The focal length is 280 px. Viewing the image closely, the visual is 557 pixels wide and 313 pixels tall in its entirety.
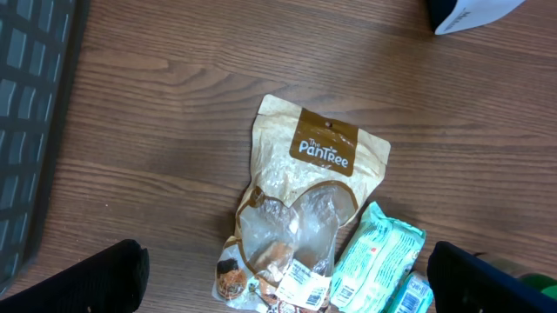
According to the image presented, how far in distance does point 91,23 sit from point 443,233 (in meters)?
0.461

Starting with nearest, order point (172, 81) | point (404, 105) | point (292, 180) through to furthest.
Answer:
1. point (292, 180)
2. point (172, 81)
3. point (404, 105)

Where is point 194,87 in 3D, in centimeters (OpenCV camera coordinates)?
(-9.3, -7.6, 30.7)

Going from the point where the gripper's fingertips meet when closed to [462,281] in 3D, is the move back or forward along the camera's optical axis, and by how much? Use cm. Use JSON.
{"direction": "back", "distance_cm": 1.9}

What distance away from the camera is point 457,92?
334 millimetres

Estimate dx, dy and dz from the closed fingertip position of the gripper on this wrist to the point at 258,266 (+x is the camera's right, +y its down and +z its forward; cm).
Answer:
(-2.1, 7.8, 19.2)

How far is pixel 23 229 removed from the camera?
0.249 meters

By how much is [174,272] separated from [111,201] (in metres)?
0.102

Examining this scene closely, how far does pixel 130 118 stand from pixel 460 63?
384 mm

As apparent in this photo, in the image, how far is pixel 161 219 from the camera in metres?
0.306

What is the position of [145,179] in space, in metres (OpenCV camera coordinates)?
(-0.144, 0.024, 0.303)

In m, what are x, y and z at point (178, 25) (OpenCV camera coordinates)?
(-0.110, -0.143, 0.304)

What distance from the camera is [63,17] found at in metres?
0.245

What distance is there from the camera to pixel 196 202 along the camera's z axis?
1.012 feet

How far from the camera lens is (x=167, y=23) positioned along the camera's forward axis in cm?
30.3

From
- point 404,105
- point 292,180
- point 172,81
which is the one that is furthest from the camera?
point 404,105

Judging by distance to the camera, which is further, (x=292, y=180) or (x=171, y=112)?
(x=171, y=112)

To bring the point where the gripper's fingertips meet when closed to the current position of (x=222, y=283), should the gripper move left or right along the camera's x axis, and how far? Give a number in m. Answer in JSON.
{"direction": "left", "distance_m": 0.055}

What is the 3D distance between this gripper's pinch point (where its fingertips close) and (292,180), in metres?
0.187

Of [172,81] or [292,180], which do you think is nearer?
[292,180]

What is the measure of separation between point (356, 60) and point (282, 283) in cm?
25.7

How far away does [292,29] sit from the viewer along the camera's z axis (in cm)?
31.6

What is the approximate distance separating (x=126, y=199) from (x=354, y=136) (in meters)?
0.257

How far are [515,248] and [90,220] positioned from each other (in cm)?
49.6

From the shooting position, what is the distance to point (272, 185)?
28.2 cm

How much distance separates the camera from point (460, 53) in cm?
33.4

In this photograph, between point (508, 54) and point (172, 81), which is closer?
point (172, 81)
